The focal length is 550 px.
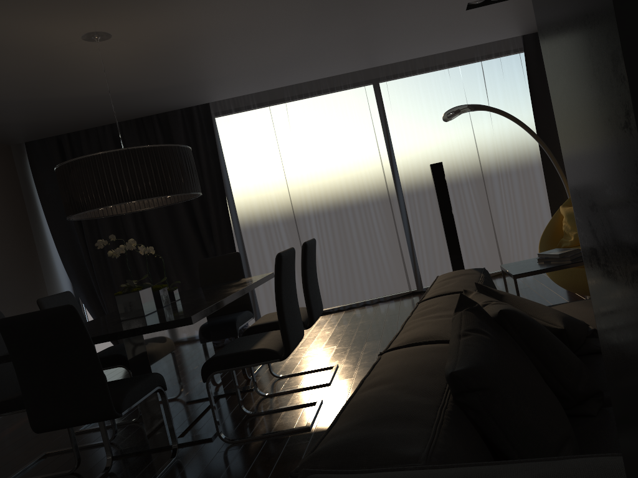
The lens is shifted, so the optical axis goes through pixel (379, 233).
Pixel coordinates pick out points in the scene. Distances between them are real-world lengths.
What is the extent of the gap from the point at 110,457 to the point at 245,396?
97 centimetres

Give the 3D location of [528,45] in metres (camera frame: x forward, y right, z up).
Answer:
(5.86, 1.60, 2.02)

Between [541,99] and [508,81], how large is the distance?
50cm

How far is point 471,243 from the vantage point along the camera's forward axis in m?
6.26

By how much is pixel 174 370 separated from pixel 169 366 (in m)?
0.05

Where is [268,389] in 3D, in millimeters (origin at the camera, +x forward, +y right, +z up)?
(3846, -781, -1094)

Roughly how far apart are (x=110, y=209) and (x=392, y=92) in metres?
3.65

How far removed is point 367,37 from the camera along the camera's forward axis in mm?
4617

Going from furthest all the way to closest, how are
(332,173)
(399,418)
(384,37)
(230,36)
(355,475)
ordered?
(332,173), (384,37), (230,36), (399,418), (355,475)

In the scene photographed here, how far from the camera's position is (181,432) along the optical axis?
328 cm

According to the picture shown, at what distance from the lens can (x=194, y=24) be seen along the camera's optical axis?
3.57m

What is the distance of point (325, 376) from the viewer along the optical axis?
3.86 metres

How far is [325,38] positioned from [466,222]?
2739 millimetres

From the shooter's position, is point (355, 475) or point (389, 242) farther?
point (389, 242)

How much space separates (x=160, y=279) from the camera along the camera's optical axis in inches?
238

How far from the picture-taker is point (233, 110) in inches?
242

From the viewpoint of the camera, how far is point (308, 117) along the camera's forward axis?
6.13m

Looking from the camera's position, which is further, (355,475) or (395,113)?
(395,113)

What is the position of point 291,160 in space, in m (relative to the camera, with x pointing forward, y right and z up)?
(6.19, -0.99, 0.83)

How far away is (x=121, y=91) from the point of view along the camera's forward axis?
4.66 meters

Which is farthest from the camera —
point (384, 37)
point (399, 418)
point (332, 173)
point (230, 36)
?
point (332, 173)

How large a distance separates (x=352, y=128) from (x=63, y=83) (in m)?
2.91
